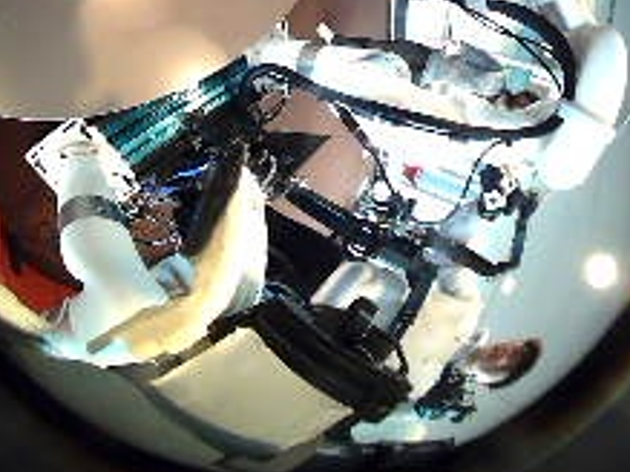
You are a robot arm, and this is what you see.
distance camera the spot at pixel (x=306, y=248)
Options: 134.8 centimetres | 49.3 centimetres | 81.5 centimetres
81.5 centimetres
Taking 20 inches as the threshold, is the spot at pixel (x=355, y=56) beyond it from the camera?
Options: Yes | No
No
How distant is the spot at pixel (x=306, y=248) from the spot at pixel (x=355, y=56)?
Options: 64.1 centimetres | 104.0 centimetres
64.1 centimetres
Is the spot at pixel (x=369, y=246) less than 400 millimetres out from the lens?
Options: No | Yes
No
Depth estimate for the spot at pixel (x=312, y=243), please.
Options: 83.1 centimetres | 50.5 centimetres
83.1 centimetres
